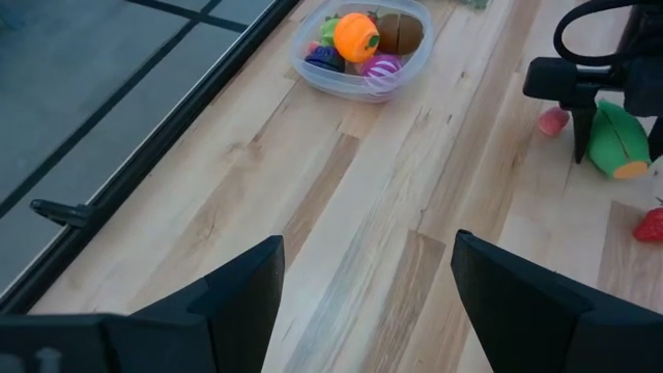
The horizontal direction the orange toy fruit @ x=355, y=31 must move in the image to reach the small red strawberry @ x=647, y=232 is right.
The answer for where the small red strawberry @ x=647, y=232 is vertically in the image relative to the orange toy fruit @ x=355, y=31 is down.
